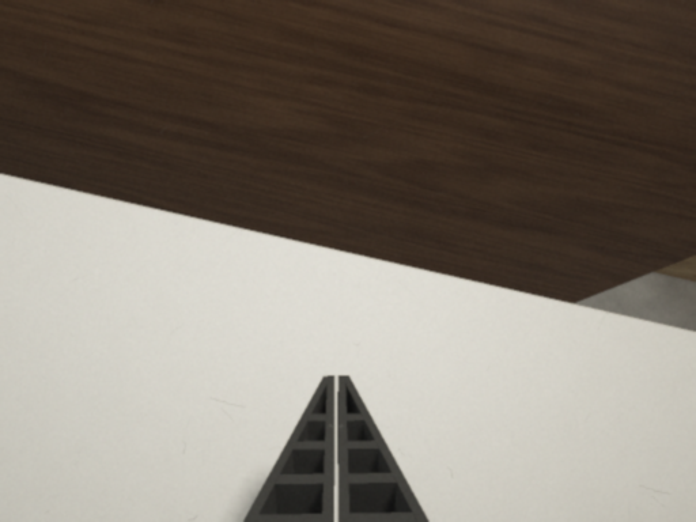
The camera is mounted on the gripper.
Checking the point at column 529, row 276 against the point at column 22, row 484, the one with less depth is the point at column 22, row 484.
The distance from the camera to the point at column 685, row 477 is 256 millimeters.
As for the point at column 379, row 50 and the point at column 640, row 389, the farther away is the point at column 379, row 50.
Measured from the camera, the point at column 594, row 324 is 287 millimeters away.
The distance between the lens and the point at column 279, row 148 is 487 millimeters.
